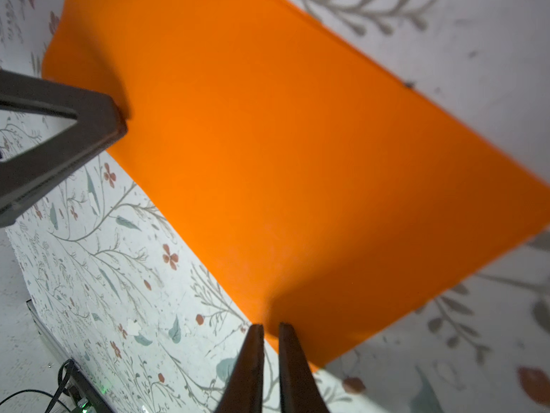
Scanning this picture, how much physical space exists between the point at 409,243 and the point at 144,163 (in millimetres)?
119

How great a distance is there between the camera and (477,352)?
62 millimetres

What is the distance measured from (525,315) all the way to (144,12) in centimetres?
14.5

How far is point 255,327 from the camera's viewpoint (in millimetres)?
89

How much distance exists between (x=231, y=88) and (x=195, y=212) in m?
0.053

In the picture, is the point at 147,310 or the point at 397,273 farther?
the point at 147,310

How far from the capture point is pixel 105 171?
144 mm

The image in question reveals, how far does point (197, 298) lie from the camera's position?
12.7 cm

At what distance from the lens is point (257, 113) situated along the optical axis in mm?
75

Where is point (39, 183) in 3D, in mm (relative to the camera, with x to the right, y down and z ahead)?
(-99, -9, 98)

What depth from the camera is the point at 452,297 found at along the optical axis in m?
0.061

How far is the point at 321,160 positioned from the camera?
0.069m

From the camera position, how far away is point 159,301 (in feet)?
0.502

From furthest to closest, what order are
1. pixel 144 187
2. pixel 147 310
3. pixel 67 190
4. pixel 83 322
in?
pixel 83 322, pixel 67 190, pixel 147 310, pixel 144 187

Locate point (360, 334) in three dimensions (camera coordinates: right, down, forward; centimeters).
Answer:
(2.8, 3.9, 7.8)

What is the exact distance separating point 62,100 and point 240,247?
0.305ft

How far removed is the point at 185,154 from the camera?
0.325ft

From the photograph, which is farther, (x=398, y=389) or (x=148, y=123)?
(x=148, y=123)

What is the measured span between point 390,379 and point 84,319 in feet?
1.074

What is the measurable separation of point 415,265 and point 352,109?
42 millimetres

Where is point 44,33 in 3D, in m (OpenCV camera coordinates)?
(-0.138, -0.097, 0.139)

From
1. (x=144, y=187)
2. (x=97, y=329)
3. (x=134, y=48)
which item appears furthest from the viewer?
(x=97, y=329)

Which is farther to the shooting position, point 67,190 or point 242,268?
point 67,190
